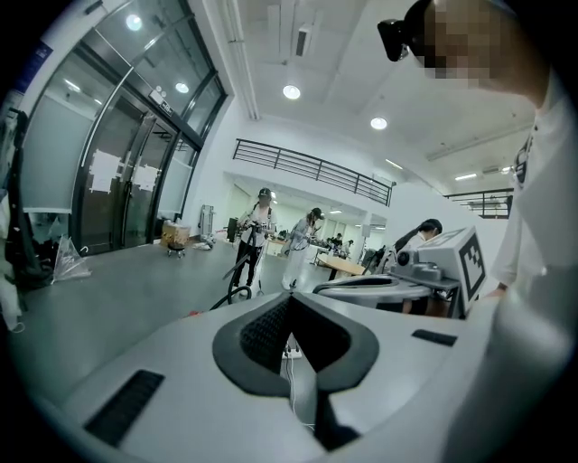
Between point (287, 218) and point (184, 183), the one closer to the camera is point (184, 183).
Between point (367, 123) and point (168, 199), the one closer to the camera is point (168, 199).
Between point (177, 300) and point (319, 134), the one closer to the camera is point (177, 300).
